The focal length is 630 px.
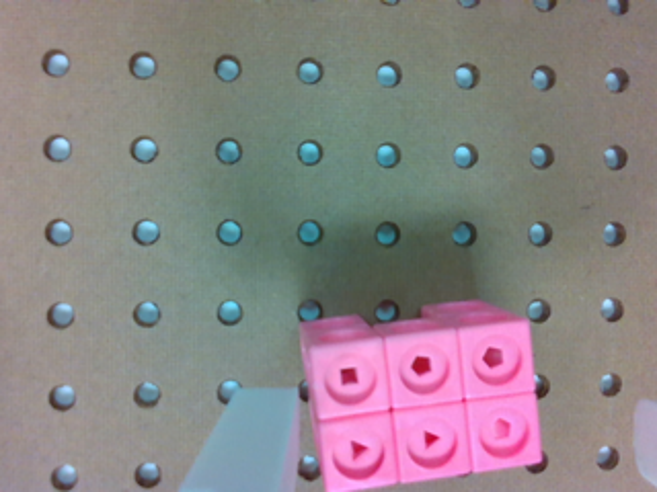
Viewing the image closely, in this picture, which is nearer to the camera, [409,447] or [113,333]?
[409,447]

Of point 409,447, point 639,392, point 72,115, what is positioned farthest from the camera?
point 639,392

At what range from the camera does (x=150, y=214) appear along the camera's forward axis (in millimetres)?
182

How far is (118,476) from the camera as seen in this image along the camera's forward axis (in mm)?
184

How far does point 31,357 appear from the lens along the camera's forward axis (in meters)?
0.181

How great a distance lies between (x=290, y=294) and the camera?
18.7cm

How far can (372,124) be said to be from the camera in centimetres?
18.8

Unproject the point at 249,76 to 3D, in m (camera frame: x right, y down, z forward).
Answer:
(-0.023, -0.049, 0.184)

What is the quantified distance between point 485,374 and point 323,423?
4.2 centimetres

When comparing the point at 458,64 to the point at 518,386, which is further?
the point at 458,64

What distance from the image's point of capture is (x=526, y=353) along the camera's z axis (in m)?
0.156

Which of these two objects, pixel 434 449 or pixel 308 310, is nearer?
pixel 434 449

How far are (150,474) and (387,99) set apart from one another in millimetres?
131

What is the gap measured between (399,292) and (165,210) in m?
0.073

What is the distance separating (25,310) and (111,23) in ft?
0.278

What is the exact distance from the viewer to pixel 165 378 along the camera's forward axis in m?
0.184

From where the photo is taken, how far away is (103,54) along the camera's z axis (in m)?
0.179

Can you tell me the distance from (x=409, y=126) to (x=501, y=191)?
0.114 ft

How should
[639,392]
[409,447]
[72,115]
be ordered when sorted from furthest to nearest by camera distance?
[639,392], [72,115], [409,447]

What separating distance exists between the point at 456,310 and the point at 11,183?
13.0cm

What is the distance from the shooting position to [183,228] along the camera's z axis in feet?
0.601

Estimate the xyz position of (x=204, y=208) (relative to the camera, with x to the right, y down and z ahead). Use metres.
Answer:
(-0.037, -0.011, 0.184)

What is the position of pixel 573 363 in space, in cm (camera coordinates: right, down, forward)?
(7.6, 3.7, 19.8)
